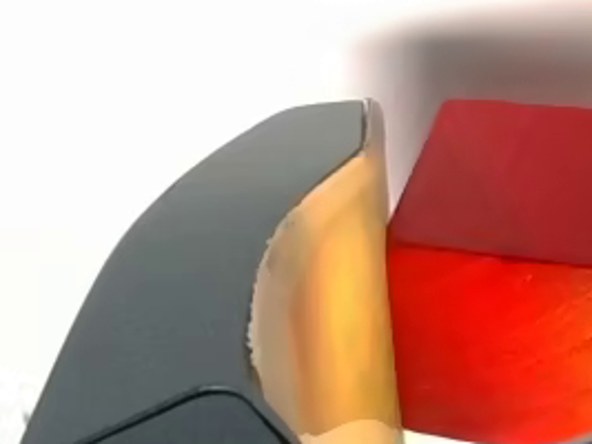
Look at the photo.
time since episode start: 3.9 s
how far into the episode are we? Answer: 3.9 s
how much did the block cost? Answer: Can't tell its price from a photo.
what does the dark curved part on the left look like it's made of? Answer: Probably plastic
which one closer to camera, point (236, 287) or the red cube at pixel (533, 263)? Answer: point (236, 287)
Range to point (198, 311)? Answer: 8.5 centimetres
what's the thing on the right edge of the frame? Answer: It's a red block-like object, partly cut off by the edge of the image.
